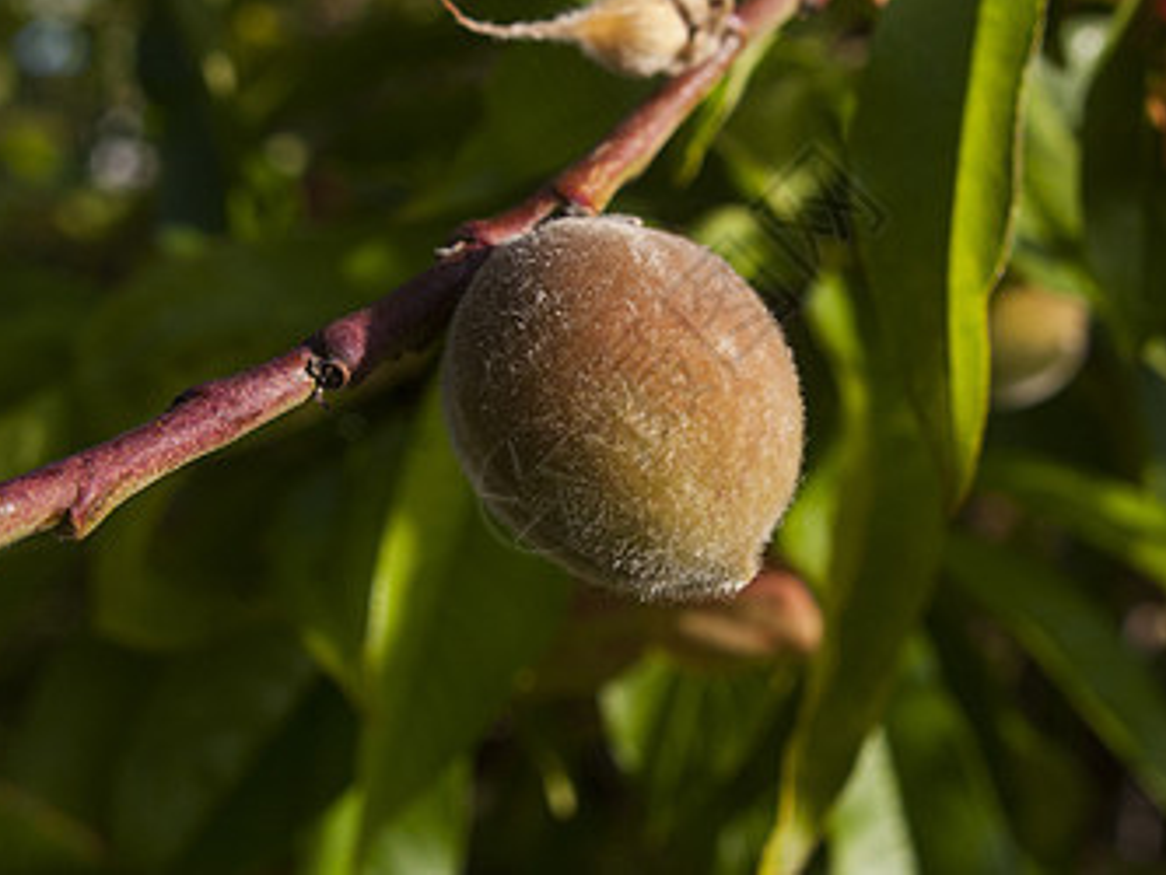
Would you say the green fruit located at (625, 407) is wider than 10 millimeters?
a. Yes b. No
a
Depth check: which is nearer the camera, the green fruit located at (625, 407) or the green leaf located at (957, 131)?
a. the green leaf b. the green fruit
b
